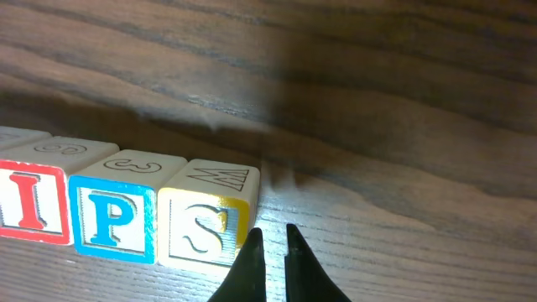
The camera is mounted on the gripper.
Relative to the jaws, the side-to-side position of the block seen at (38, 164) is 2.9 inches left.
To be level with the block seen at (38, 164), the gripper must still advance 0.2 inches.
